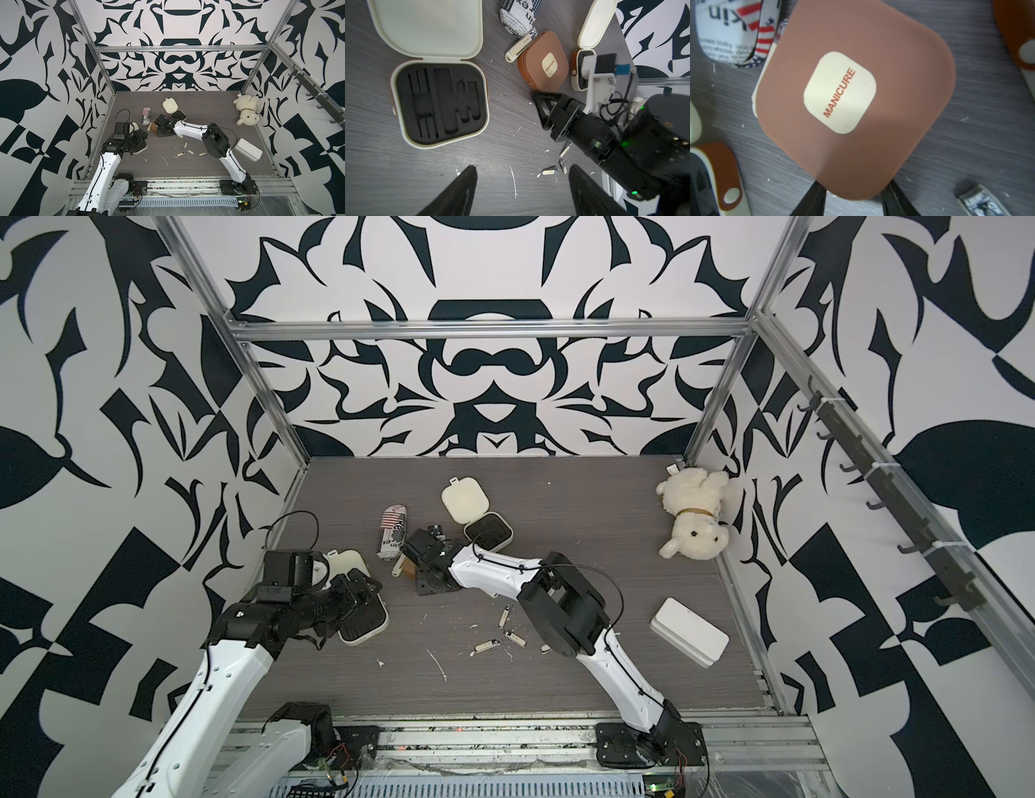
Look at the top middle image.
1. Please say whether the open cream case @ column 429, row 27 lies to the right of the robot's hand.
no
2. What is the depth gap between the gripper fingertips and the open cream case @ column 429, row 27, along the approach direction only?
104 millimeters
3. In the camera's picture, would you move the gripper up or down to point at the open cream case @ column 429, row 27?
up
4. how far forward along the tool axis is the crushed can @ column 518, row 17 relative to the finger tips
173 millimeters
5. From the fingertips, how far forward (along the gripper axis) is the long cream clipper @ column 517, row 48?
183 millimeters
6. How far is the crushed can @ column 518, row 17 laterally from where the fingertips are?
left by 2 millimeters
7. Which way and how far, horizontally and vertically, to line the fingers up with the long cream clipper @ column 517, row 48?
left by 4 millimeters, up by 73 millimeters
